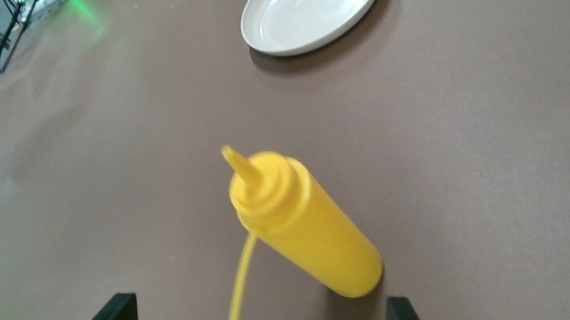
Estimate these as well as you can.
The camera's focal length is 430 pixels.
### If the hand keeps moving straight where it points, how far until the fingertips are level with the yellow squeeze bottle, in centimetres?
about 5.8 centimeters

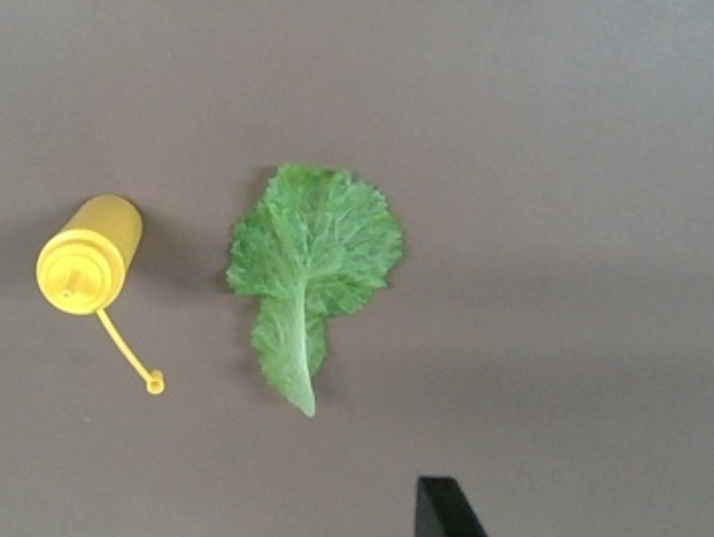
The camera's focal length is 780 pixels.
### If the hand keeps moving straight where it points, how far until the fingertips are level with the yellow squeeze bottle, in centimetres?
about 25.0 centimeters

